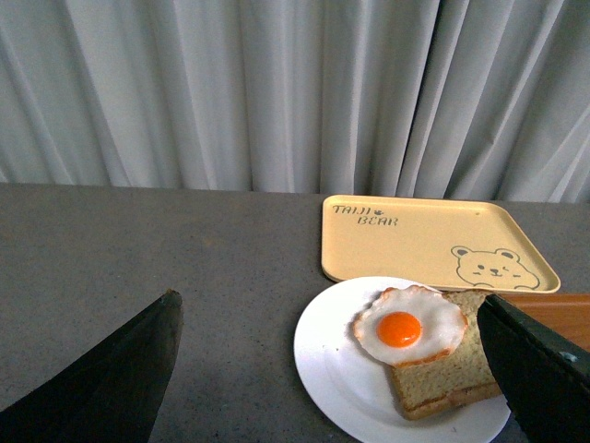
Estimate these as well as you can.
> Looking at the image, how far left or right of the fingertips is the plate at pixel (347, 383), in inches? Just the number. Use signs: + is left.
-1.6
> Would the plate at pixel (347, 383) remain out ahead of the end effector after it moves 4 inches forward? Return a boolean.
True
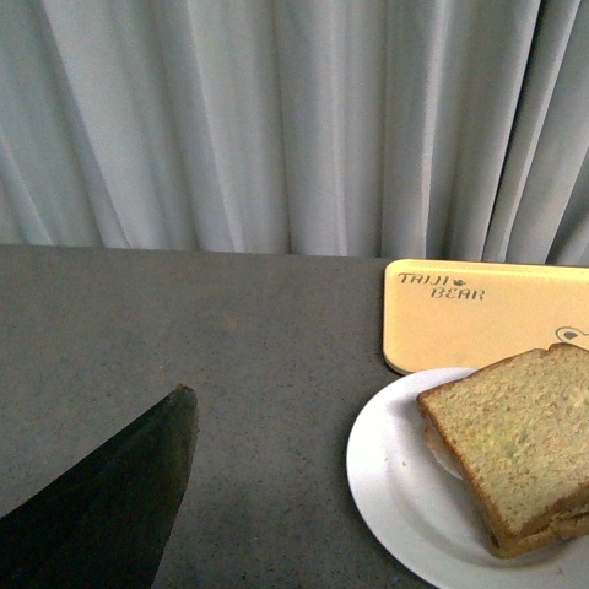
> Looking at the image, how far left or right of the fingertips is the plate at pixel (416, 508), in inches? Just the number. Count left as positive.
-1.6
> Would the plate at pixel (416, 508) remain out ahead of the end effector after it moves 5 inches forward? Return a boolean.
True
